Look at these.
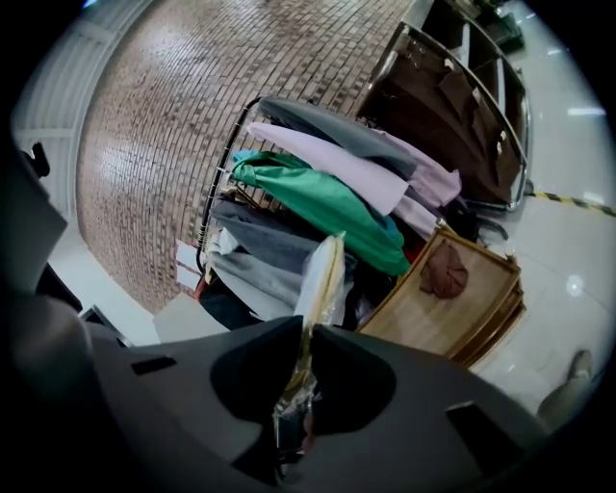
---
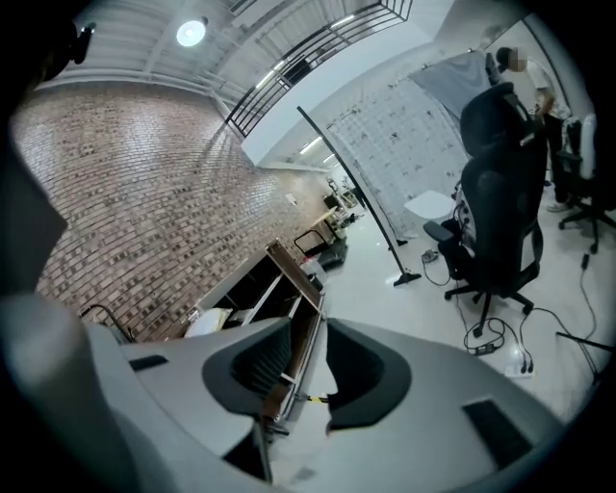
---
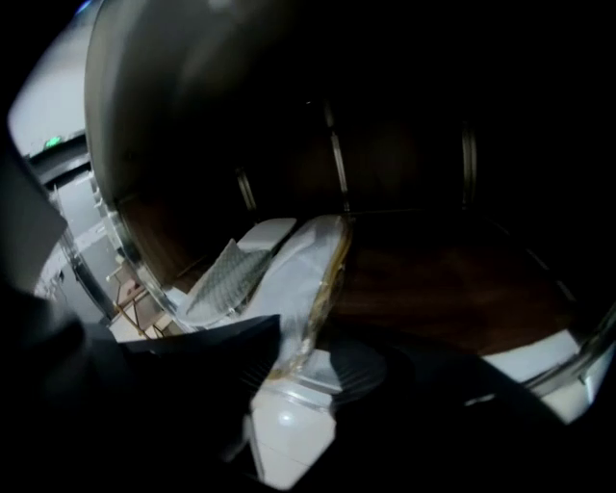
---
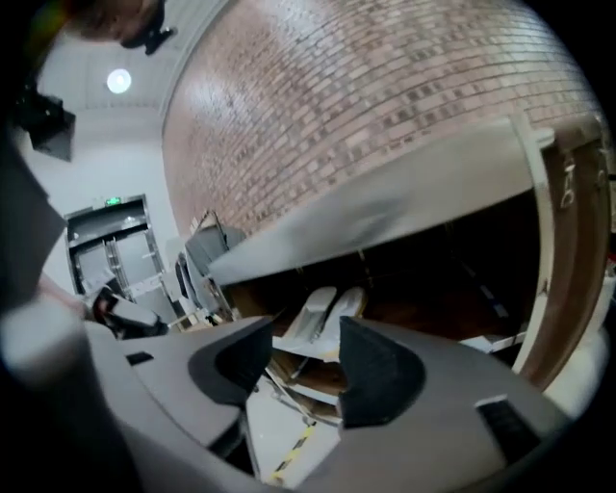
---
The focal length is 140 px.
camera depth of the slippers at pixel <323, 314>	42.5 cm.
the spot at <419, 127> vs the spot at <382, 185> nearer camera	The spot at <382, 185>.
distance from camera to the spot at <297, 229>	19.9 cm.
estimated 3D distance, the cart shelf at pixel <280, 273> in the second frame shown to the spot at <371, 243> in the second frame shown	178.7 cm.
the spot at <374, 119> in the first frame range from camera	52.6 cm.
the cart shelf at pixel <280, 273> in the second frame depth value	133.2 cm.
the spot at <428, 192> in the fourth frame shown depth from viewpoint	10.8 cm.
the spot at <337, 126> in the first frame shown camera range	31.7 cm.
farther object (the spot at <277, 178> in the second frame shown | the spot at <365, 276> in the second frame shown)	The spot at <277, 178> in the second frame shown.
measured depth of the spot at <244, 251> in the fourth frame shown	28.2 cm.
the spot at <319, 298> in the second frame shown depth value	164.2 cm.
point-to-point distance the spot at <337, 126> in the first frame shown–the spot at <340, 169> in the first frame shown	11.8 cm.
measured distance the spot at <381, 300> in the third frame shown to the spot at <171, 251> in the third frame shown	45.0 cm.
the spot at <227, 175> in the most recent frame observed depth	106.2 cm.
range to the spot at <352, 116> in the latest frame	50.2 cm.
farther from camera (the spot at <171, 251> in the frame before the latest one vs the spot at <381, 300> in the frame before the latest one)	The spot at <171, 251> in the frame before the latest one.
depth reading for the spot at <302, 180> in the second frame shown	445.6 cm.
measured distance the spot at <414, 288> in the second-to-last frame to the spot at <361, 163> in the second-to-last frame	32.5 cm.
